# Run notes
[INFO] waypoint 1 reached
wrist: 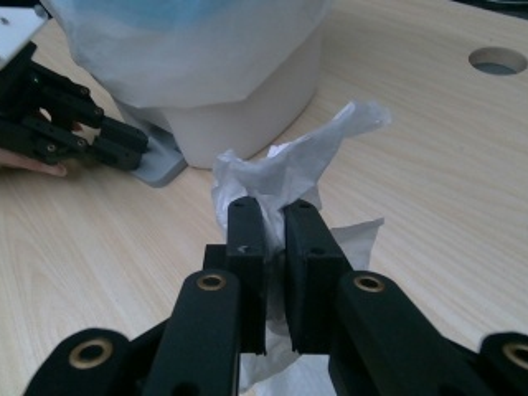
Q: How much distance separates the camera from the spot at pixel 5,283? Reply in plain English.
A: The distance between the lens and the spot at pixel 5,283 is 0.257 m.
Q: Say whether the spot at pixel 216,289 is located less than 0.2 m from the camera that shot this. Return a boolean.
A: true
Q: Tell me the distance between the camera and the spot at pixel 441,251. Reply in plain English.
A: The spot at pixel 441,251 lies at roughly 0.249 m from the camera.
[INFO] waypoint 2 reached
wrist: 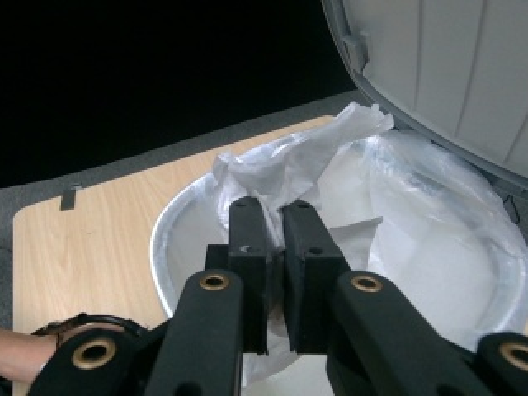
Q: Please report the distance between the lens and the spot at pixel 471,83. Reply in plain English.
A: The camera's distance to the spot at pixel 471,83 comes out to 0.204 m.
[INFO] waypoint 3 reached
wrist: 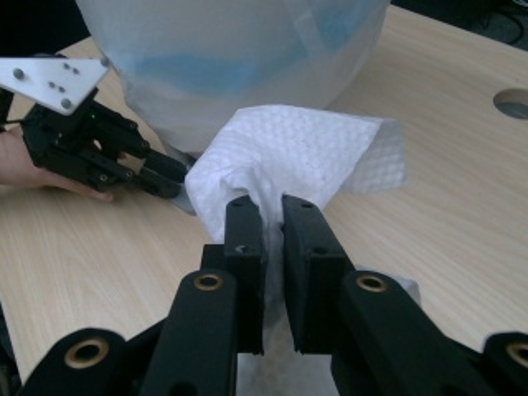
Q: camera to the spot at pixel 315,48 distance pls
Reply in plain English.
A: In this image, the depth of the spot at pixel 315,48 is roughly 0.219 m.
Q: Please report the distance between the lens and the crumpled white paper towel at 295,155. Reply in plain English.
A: The range from the camera to the crumpled white paper towel at 295,155 is 0.132 m.
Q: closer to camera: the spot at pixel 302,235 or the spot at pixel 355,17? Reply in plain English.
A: Between the spot at pixel 355,17 and the spot at pixel 302,235, the nearer to the camera turns out to be the spot at pixel 302,235.
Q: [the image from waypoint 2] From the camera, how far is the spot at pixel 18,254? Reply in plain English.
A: The scene depth at the spot at pixel 18,254 is 0.483 m.
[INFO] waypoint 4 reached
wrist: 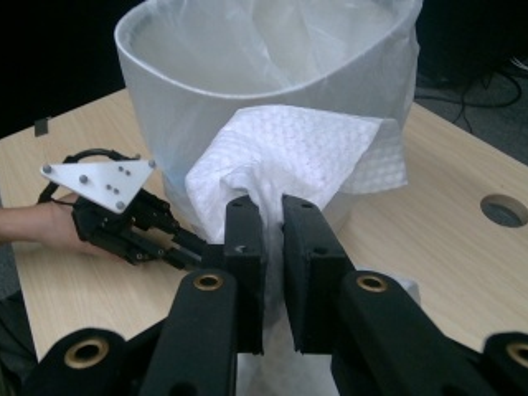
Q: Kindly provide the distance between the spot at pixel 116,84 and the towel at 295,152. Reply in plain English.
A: Measured point to point, the spot at pixel 116,84 and the towel at 295,152 are 1.310 m apart.
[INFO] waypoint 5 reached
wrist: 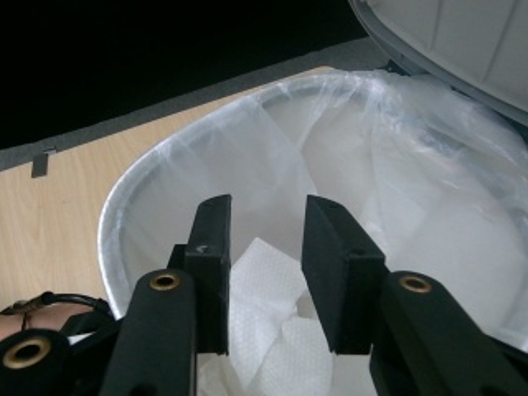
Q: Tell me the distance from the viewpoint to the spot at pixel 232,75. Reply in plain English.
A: The picture puts the spot at pixel 232,75 at a depth of 1.364 m.
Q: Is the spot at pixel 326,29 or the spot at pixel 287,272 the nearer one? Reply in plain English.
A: Out of the spot at pixel 326,29 and the spot at pixel 287,272, closest to the camera is the spot at pixel 287,272.
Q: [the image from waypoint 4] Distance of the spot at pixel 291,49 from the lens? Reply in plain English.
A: The camera is separated from the spot at pixel 291,49 by 0.372 m.
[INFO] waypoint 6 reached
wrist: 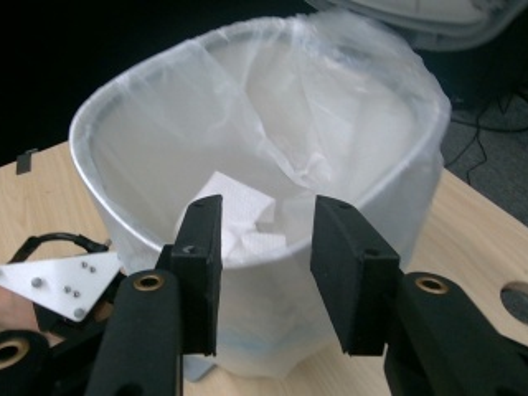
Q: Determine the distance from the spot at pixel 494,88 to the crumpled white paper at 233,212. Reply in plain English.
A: distance from the spot at pixel 494,88 to the crumpled white paper at 233,212 is roughly 1.716 m
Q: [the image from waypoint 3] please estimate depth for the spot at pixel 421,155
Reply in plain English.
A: From where the picture was taken, the spot at pixel 421,155 is about 0.355 m away.
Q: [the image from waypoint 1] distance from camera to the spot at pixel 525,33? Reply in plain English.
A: Looking through the camera, the spot at pixel 525,33 is about 0.391 m away.
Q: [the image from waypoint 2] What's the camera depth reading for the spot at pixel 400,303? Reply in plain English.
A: Seen from the camera, the spot at pixel 400,303 lies at a depth of 0.065 m.
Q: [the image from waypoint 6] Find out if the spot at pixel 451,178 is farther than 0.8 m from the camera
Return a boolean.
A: false
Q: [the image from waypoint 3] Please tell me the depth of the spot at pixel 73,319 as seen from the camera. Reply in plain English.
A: Relative to the camera, the spot at pixel 73,319 sits at a depth of 0.285 m.
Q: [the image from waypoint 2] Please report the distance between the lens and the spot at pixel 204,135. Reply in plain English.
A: In camera coordinates, the spot at pixel 204,135 has a depth of 1.464 m.
